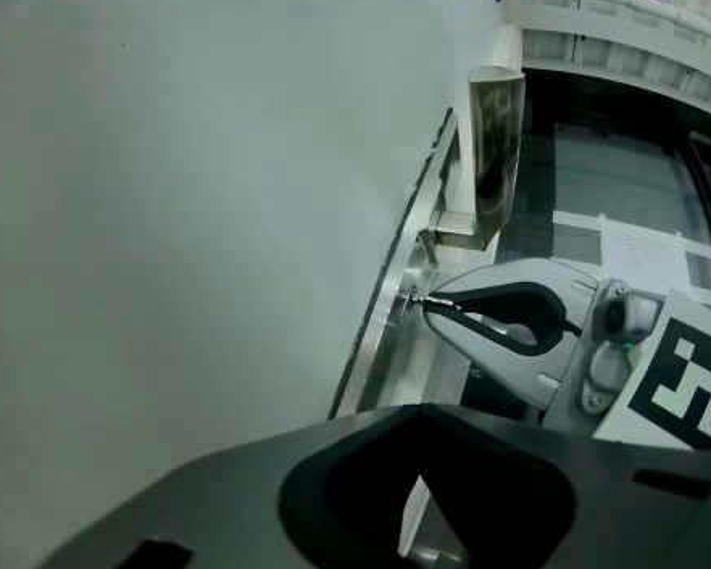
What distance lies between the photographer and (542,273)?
130mm

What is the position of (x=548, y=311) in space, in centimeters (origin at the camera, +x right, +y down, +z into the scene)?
(12.2, 1.8, 12.3)

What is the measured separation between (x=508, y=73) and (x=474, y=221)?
10.3cm

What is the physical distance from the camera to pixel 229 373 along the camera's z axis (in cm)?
8.2

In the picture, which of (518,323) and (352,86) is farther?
(518,323)

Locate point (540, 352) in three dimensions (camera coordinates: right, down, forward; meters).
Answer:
(0.109, 0.042, 0.115)

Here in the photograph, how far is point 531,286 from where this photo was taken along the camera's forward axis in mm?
132

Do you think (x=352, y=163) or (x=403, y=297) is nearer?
(x=352, y=163)

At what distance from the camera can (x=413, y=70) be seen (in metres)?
0.134

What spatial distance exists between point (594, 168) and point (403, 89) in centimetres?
100.6

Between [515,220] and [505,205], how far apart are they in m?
0.582

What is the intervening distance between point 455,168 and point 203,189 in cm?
23.7

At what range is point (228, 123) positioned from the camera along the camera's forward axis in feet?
0.206

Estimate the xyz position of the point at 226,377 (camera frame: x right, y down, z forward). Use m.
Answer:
(-0.046, 0.032, 0.081)

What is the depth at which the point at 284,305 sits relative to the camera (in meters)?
0.099

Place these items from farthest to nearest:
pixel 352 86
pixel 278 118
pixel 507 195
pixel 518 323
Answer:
pixel 518 323 > pixel 507 195 > pixel 352 86 > pixel 278 118

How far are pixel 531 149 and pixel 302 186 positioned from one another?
1055 millimetres

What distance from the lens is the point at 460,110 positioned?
0.231 metres

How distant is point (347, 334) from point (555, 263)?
145 mm

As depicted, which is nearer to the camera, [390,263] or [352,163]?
[352,163]

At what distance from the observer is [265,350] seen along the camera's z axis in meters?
0.094

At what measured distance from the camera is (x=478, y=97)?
7.9 centimetres

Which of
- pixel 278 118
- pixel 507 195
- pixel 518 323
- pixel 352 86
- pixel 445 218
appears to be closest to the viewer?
pixel 278 118
